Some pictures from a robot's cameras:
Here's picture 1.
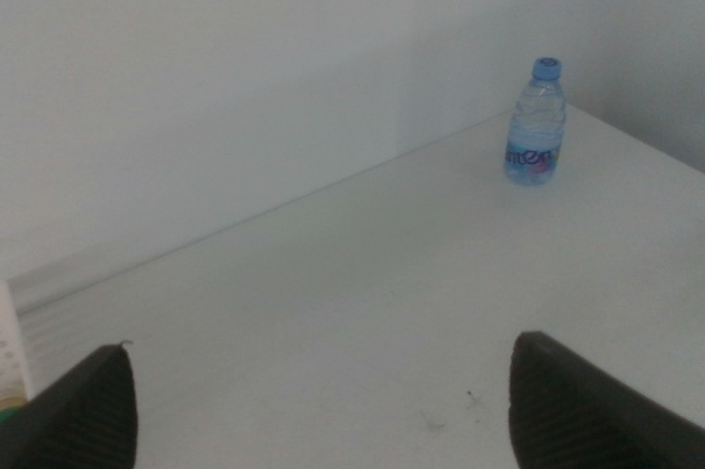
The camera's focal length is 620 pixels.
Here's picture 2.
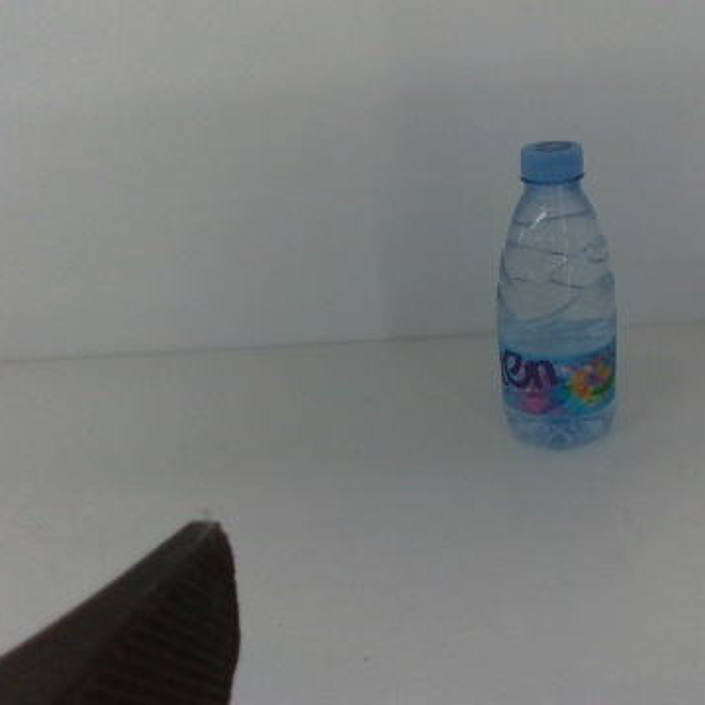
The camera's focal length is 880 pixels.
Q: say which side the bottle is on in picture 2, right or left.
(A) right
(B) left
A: (A)
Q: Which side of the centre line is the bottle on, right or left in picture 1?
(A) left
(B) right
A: (B)
